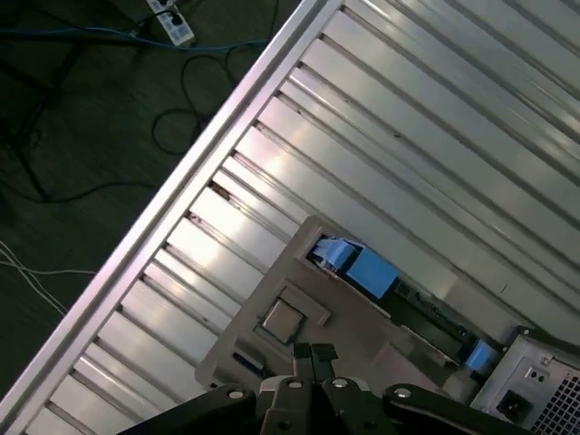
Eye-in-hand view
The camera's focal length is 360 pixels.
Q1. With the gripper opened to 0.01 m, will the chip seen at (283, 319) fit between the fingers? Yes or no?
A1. No

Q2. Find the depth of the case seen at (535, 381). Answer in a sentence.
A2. In this image, the depth of the case seen at (535, 381) is roughly 33.8 cm.

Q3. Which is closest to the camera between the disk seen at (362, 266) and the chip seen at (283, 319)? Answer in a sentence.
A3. In the depth comparison of the disk seen at (362, 266) and the chip seen at (283, 319), the closer one is the disk.

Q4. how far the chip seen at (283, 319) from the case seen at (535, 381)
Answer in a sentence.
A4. The direct distance between the chip seen at (283, 319) and the case seen at (535, 381) works out to 24.7 cm.

